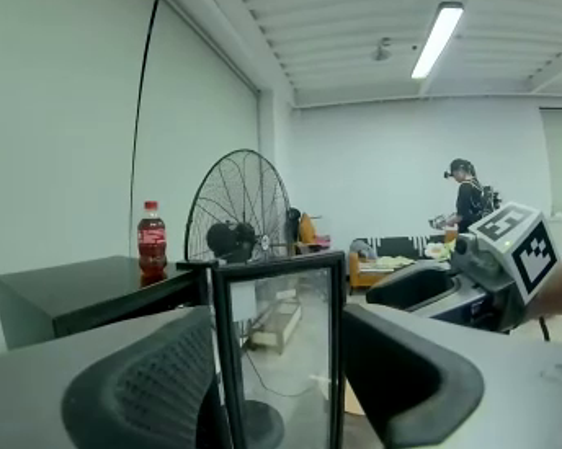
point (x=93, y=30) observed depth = 0.72 m
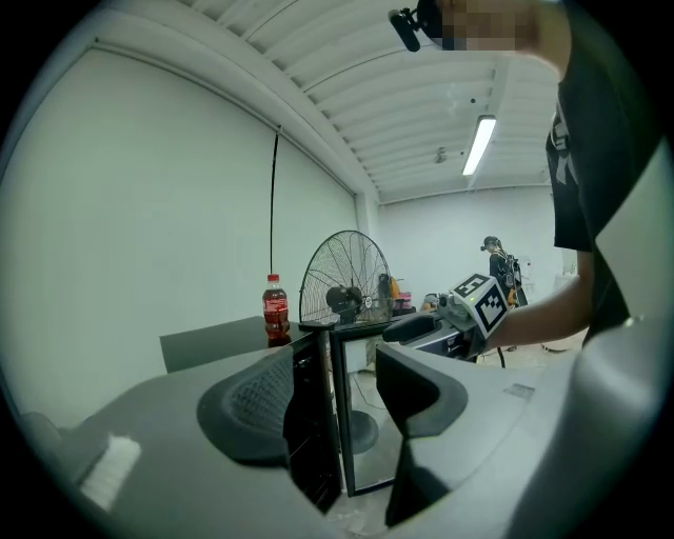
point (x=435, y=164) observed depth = 2.07 m
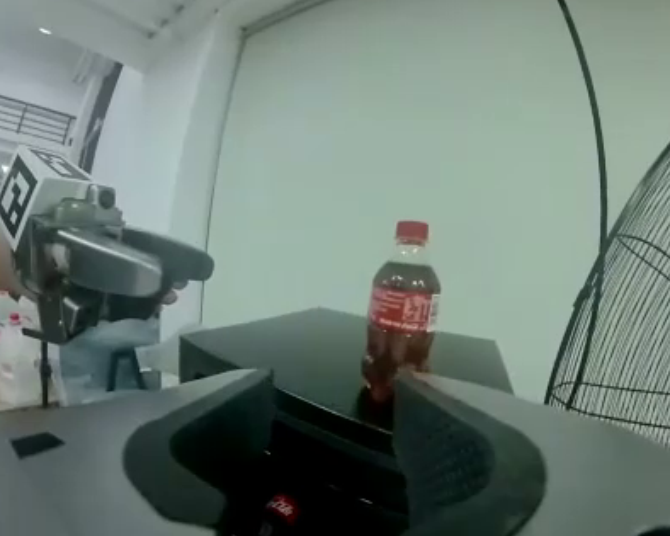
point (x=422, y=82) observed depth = 0.75 m
